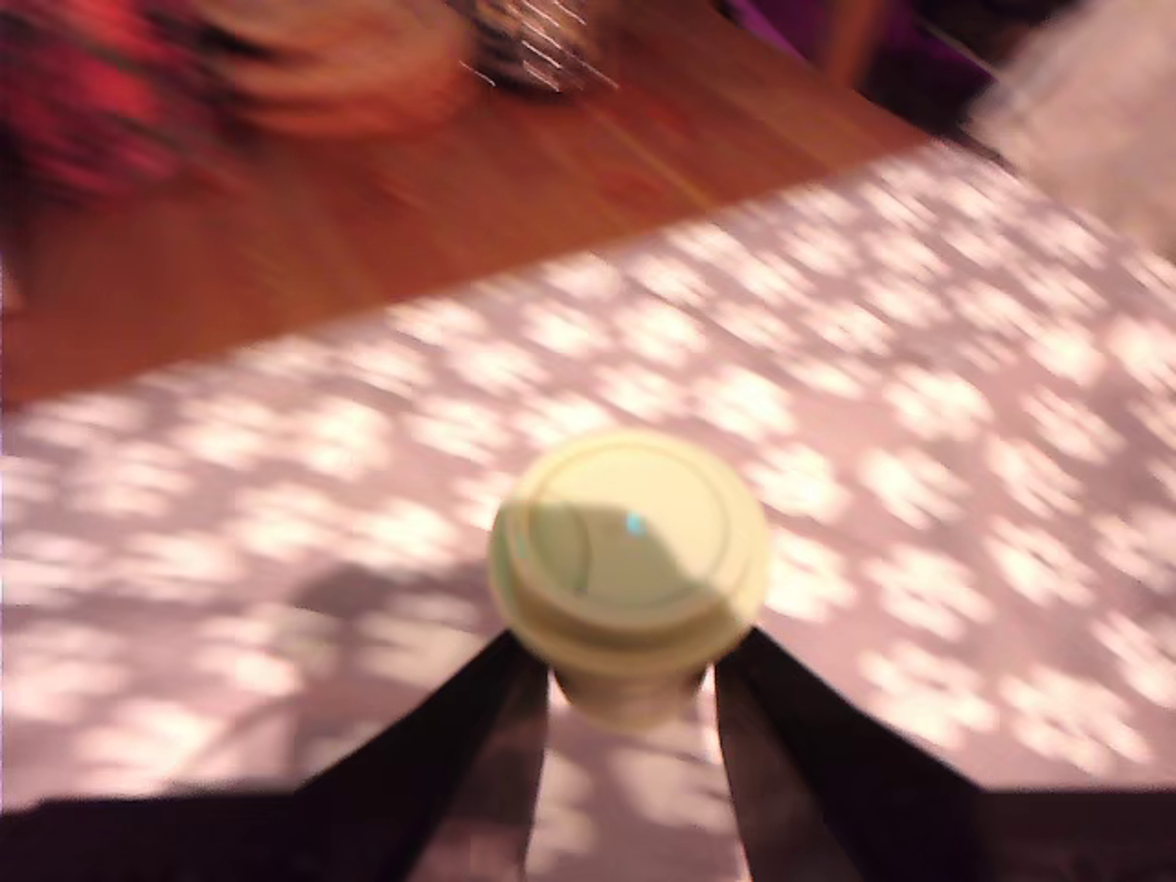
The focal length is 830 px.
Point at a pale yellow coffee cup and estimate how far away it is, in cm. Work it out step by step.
Position in the image: (627, 541)
Edges: (532, 467), (720, 655)
Span in the image = √((720 - 532)² + (655 - 467)²) = 266 px
Actual span ≈ 3.4 cm
Depth = focal length × actual span / span in the image = 830 × 3.4 / 266 = 10.6 cm
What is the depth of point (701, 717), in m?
0.239
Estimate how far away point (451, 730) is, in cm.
8.9
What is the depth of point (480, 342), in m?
0.358
